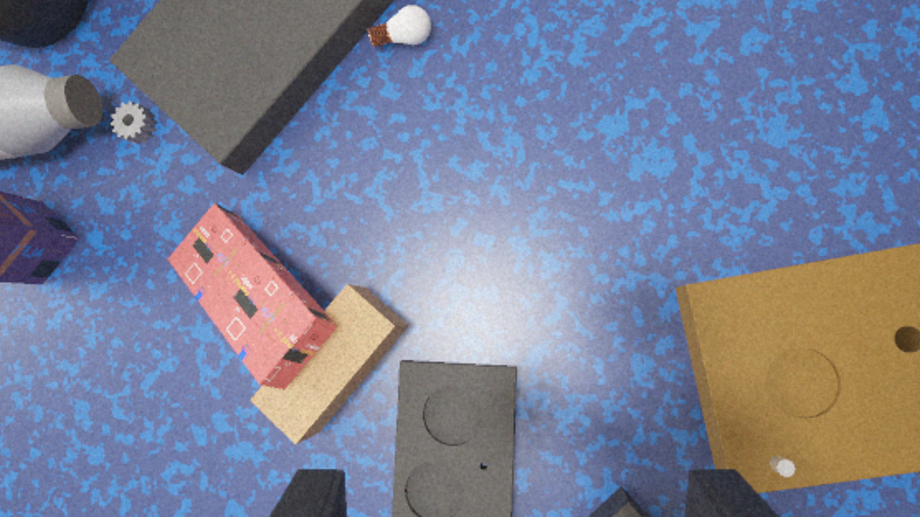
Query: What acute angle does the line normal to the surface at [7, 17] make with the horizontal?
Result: approximately 4 degrees
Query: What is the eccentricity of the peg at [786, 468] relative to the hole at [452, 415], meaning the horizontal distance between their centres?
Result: approximately 15.9 cm
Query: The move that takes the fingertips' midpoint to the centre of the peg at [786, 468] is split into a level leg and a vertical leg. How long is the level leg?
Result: approximately 11.9 cm
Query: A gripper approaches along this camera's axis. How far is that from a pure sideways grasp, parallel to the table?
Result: approximately 80 degrees
